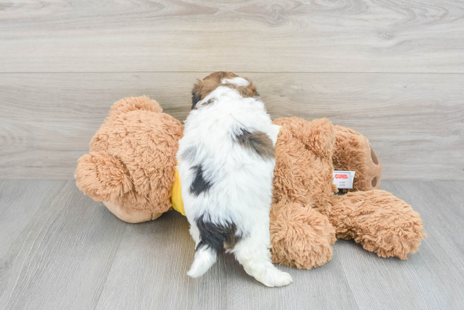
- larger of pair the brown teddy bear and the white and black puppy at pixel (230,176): the brown teddy bear
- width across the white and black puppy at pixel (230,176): 10.9 cm
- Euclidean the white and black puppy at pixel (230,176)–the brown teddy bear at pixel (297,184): 11.6 cm
